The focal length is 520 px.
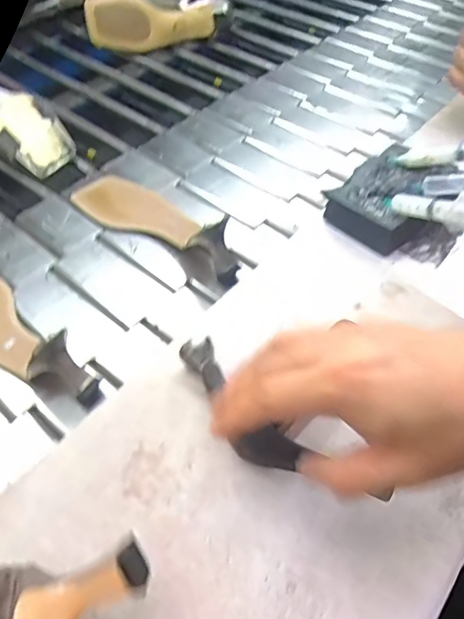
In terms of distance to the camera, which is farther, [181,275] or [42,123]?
[42,123]

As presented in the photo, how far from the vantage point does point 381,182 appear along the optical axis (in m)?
0.52

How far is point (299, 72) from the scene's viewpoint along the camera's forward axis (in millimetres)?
847

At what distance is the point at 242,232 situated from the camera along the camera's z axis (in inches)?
23.46

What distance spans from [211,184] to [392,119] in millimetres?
314

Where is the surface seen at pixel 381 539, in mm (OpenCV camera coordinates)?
(94, 145, 332)

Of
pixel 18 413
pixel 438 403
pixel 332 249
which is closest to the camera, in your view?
pixel 438 403

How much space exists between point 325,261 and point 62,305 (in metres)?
0.26

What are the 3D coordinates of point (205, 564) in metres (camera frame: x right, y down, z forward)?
(-0.016, 0.156, 0.324)

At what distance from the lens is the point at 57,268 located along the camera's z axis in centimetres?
55.5

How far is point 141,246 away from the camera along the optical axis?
577 mm

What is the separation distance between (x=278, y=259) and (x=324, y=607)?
33.4cm

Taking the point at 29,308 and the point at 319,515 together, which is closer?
the point at 319,515

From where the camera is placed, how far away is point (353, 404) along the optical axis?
0.826ft

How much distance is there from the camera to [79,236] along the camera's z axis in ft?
1.93

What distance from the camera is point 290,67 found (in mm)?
861

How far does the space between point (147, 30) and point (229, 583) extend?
830 millimetres

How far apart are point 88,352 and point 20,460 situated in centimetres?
11.1

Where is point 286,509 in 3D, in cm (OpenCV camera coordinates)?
(3.6, 13.1, 34.6)

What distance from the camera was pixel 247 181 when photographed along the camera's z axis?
665 mm

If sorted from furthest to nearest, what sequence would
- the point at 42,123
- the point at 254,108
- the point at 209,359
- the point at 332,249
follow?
1. the point at 254,108
2. the point at 42,123
3. the point at 332,249
4. the point at 209,359

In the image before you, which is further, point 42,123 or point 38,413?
point 42,123

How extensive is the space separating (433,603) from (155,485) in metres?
0.18
